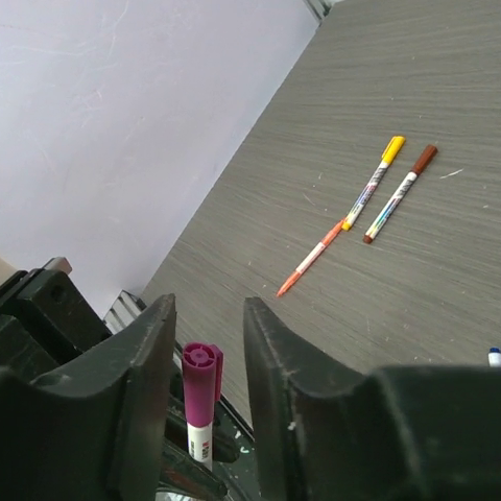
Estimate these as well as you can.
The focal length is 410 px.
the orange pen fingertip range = 16.4 inches
